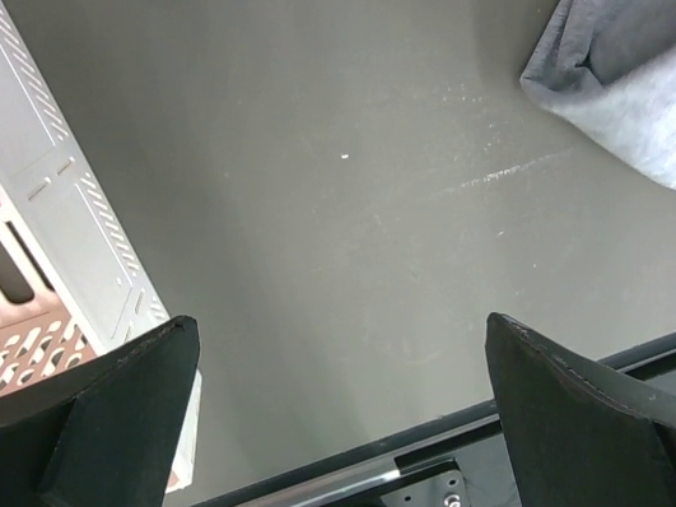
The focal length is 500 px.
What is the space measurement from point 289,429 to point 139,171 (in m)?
0.21

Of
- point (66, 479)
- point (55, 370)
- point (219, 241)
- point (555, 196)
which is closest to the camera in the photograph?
point (66, 479)

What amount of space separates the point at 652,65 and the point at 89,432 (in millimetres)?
307

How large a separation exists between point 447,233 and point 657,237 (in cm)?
16.4

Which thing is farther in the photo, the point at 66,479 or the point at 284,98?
the point at 284,98

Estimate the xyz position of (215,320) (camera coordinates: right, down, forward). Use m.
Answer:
(-0.079, 0.043, 0.320)

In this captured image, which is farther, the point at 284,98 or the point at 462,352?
the point at 462,352

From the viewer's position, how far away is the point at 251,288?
1.032 feet

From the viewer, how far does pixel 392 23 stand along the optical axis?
0.26 metres

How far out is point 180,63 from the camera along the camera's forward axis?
254mm

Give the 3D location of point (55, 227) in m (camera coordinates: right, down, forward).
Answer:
(-0.119, -0.011, 0.208)

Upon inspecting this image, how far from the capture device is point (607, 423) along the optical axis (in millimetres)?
79

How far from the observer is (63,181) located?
229mm

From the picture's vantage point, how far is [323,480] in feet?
1.34

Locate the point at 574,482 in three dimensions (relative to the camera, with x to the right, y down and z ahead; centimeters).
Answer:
(4.4, 4.2, 9.1)

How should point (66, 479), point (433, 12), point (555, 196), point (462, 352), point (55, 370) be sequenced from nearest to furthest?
point (66, 479) < point (55, 370) < point (433, 12) < point (555, 196) < point (462, 352)

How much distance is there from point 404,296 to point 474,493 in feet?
0.72

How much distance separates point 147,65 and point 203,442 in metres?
0.26

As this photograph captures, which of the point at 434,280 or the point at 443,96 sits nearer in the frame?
the point at 443,96

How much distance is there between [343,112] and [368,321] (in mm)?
141

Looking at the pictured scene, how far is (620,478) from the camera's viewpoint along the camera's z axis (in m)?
0.08

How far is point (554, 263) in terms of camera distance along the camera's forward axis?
13.78 inches

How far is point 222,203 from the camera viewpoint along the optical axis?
288mm
